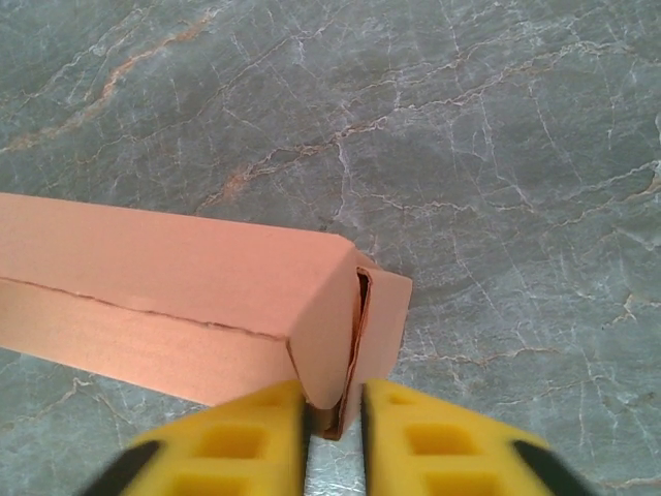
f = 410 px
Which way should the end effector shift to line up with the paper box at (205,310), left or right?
The paper box at (205,310) lies to the gripper's left.
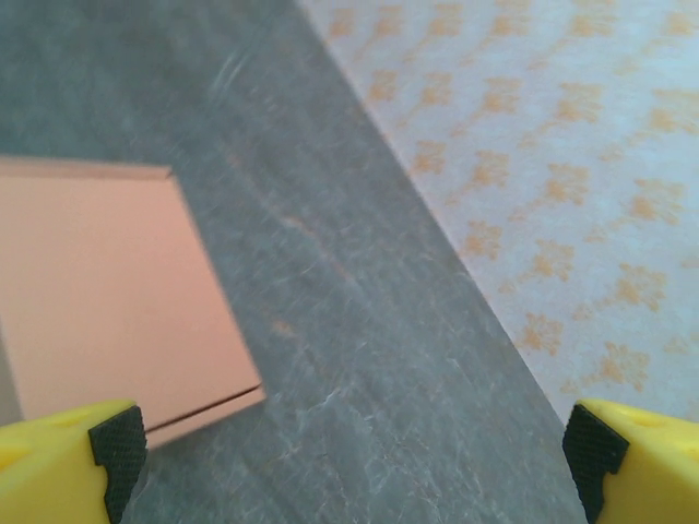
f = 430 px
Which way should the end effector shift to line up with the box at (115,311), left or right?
The box at (115,311) lies to the gripper's left.
